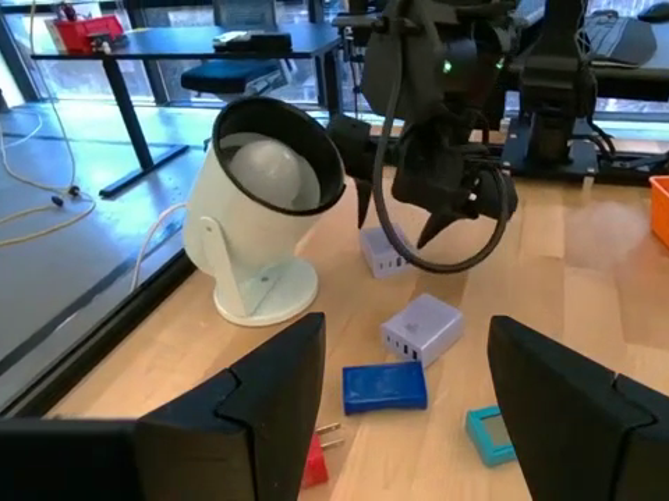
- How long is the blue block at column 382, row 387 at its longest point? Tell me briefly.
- Around 0.061 meters, longest side.
